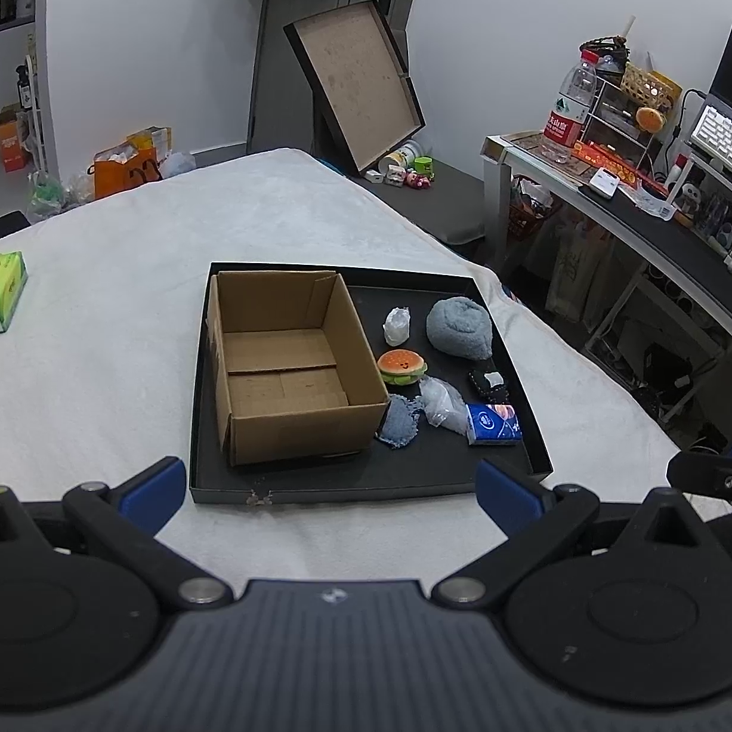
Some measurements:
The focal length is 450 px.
Turning the picture 90 degrees clockwise into portrait, which half would hold the blue tissue pack, the top or bottom?
bottom
To fix the centring error on the blue tissue pack, should the camera be rotated right or left?
right
Which would hide a larger part of the camera image when carried close to the lens, the cardboard box @ (300, 388) or the blue tissue pack?
the cardboard box
After setting the jaws for the blue tissue pack and then reaching for the cardboard box @ (300, 388), is the jaw gap too wide or too narrow?
too narrow
